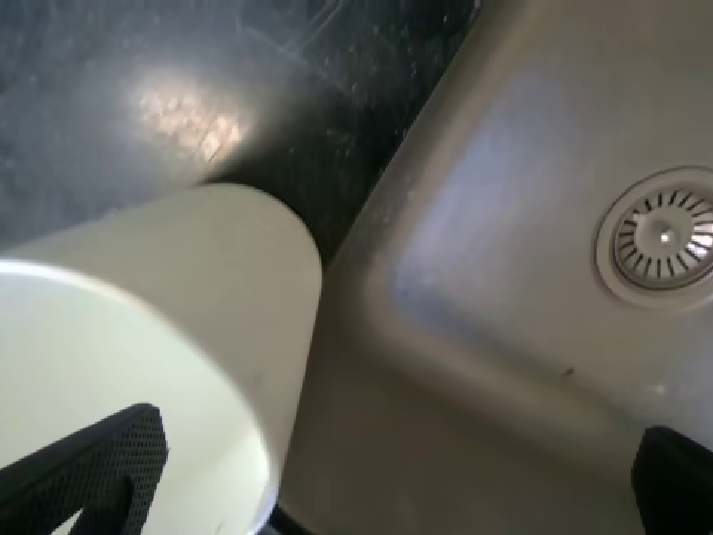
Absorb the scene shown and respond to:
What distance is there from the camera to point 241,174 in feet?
0.54

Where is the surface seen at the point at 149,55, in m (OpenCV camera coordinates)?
(-0.061, -0.063, 0.150)

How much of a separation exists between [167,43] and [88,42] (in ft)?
0.09

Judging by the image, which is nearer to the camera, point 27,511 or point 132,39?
point 27,511

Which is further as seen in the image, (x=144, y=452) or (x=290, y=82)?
(x=290, y=82)

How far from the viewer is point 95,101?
0.16 metres

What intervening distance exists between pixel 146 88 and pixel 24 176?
0.06m

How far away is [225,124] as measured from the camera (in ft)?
0.52

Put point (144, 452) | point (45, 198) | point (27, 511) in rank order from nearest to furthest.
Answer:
point (27, 511) < point (144, 452) < point (45, 198)

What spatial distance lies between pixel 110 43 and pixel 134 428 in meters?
0.12

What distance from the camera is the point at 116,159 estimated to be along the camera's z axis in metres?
0.17

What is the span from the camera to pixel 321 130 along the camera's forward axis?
15.6cm

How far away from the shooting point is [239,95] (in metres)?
0.15

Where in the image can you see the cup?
(121, 357)

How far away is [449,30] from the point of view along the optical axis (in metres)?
0.14

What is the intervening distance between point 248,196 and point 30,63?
0.254ft

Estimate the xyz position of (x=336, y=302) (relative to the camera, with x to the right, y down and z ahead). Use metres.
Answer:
(-0.007, 0.013, 0.185)

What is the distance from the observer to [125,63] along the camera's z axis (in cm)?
15.5
